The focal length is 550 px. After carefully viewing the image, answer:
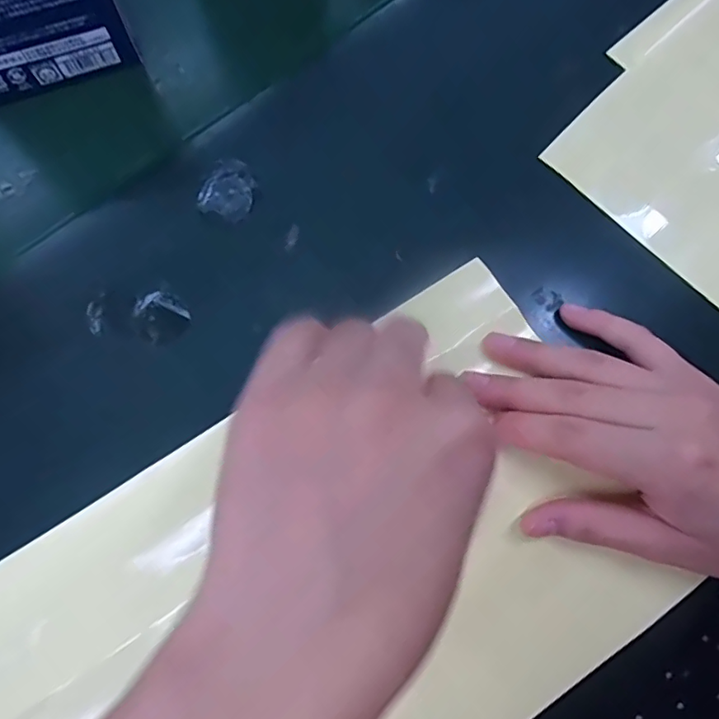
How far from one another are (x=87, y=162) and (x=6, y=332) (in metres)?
0.12

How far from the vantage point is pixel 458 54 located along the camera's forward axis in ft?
1.16

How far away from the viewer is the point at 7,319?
0.34 m

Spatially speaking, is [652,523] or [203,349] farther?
[203,349]

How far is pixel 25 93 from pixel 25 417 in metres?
0.19

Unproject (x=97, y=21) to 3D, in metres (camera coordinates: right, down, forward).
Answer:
(-0.121, -0.157, 0.256)

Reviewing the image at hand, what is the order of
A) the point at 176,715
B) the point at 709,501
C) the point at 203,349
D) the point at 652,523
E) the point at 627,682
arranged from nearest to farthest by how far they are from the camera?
1. the point at 176,715
2. the point at 709,501
3. the point at 652,523
4. the point at 203,349
5. the point at 627,682

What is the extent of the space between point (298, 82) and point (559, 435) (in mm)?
322

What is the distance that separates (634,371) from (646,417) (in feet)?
0.09

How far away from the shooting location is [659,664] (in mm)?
337

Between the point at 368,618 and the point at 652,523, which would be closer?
the point at 368,618

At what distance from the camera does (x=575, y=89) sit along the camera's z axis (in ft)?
0.94

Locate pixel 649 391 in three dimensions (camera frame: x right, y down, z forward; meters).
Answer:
(0.113, 0.012, 0.215)

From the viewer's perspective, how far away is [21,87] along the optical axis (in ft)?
0.89

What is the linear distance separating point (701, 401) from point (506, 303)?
86 millimetres

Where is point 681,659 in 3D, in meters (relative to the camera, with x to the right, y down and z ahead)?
(0.197, 0.183, 0.338)

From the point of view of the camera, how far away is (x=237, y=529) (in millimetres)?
134

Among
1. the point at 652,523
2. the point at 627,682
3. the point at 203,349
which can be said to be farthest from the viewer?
the point at 627,682

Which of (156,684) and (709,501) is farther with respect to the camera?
(709,501)

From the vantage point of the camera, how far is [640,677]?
33.4cm

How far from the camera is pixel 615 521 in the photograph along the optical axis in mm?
213

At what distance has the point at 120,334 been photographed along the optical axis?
0.25m

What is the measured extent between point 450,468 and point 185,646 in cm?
7.1
